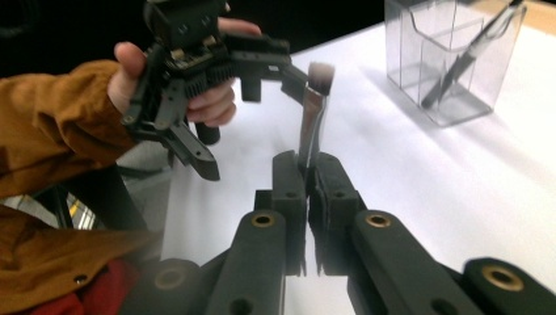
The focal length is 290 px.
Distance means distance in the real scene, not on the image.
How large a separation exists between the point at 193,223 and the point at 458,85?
11.34 inches

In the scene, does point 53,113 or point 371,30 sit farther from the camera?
point 371,30

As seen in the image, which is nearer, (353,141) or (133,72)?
(133,72)

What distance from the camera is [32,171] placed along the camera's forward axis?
0.34 m

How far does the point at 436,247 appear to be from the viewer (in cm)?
21.2

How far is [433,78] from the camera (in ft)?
0.89

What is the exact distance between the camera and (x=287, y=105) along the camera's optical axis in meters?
0.39

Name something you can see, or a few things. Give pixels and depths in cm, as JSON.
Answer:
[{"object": "organizer", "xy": [453, 64], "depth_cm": 24.5}, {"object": "brush", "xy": [314, 112], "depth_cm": 7.7}]

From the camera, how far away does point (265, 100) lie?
418 millimetres

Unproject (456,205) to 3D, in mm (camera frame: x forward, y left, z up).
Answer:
(229, -146, -38)

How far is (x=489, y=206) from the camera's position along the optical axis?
8.71 inches

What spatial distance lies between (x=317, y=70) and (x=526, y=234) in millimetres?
224

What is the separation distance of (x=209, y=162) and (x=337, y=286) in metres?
0.14

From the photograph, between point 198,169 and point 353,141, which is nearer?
point 198,169

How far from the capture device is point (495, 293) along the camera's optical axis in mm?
51

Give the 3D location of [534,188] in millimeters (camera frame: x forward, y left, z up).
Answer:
(221, -201, -24)

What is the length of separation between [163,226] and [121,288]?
942 millimetres

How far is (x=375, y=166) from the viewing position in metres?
0.28
